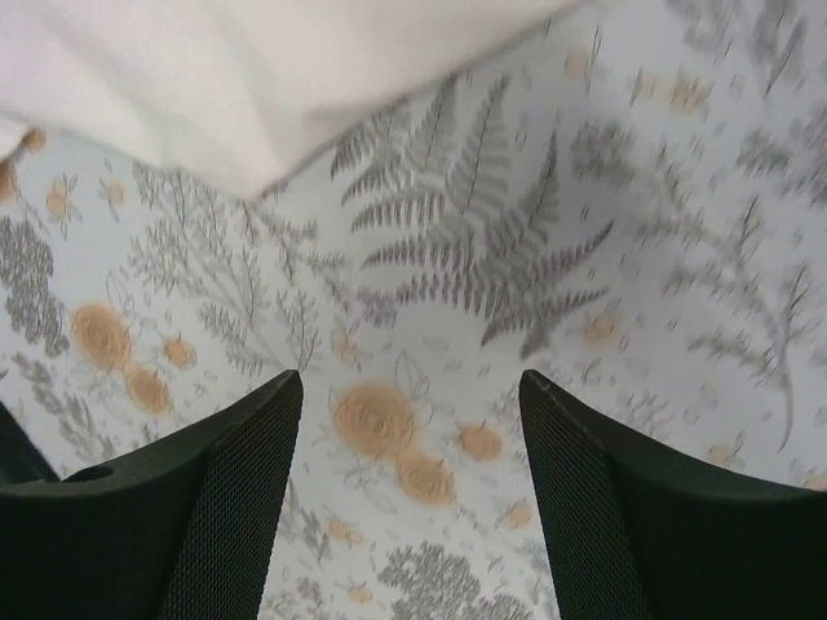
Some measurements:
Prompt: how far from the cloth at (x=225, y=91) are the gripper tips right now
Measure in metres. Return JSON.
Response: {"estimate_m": 0.16}

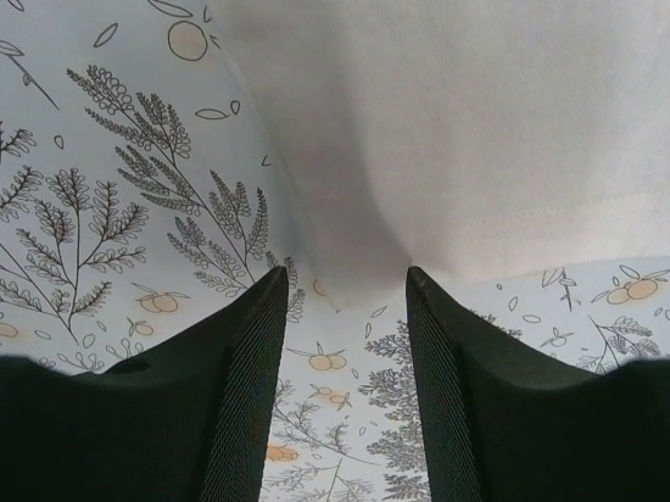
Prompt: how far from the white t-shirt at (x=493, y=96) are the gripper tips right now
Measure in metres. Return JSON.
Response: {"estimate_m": 0.07}

